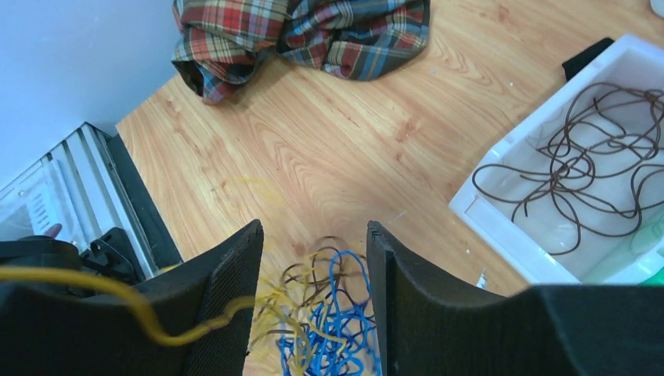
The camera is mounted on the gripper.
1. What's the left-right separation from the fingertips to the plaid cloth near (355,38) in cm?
From here, 3.7 centimetres to the right.
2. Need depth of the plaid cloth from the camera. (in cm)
40.6 centimetres, roughly.
